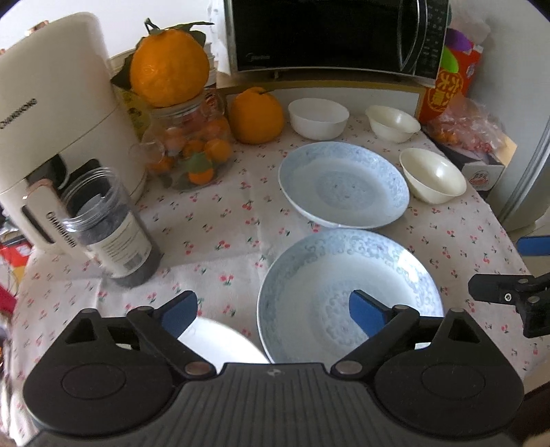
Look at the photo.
depth separation the spot at <109, 355> to the spot at <231, 353> ... 14.5 cm
measured distance the spot at <257, 161> to the spot at <231, 353> ... 29.4 cm
distance from camera to the spot at <256, 173> ... 37.6 cm
